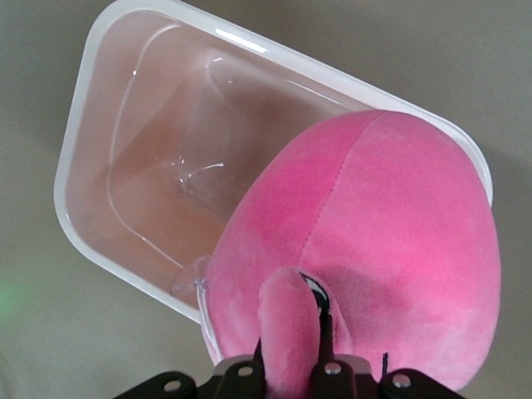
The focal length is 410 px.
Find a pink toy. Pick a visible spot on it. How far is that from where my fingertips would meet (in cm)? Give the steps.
Where the fingertips would meet: at (298, 336), depth: about 16.4 cm
Pink toy: at (371, 206), depth: about 18.0 cm
Forward = object depth - fingertip depth = 18.0 - 16.4 = 1.6 cm
Right of the fingertips: about 3.1 cm
Down from the fingertips: about -5.1 cm
Straight-line distance = sqrt(forward^2 + right^2 + down^2) = sqrt(1.6^2 + 3.1^2 + (-5.1)^2) = 6.2 cm
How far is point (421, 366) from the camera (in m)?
0.172
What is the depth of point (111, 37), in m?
0.322
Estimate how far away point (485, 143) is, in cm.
40.3
